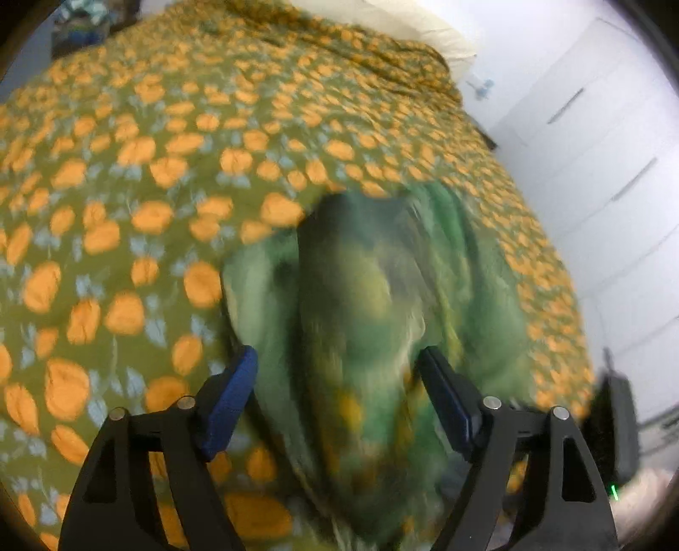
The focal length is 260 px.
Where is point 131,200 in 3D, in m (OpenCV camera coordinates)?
(-0.190, -0.075, 0.178)

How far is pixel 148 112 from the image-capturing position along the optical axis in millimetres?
233

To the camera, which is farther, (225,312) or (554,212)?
(554,212)

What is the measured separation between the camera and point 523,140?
1315mm

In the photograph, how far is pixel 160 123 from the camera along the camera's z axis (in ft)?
0.77

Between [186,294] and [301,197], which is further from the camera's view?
[301,197]

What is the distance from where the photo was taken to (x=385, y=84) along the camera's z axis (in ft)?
2.55

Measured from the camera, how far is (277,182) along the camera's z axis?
269 millimetres

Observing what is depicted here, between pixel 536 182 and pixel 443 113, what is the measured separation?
935mm

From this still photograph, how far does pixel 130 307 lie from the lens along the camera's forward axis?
0.474 feet

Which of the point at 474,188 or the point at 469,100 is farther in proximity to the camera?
the point at 469,100

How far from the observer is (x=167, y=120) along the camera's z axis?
24.1 centimetres

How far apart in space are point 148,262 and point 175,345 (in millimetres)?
71

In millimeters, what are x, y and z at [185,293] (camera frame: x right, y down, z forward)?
(-112, 9, 172)

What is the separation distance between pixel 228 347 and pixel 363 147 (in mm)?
375

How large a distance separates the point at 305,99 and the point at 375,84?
1.586 ft

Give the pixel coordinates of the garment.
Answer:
(382, 305)

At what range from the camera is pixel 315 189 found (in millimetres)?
288
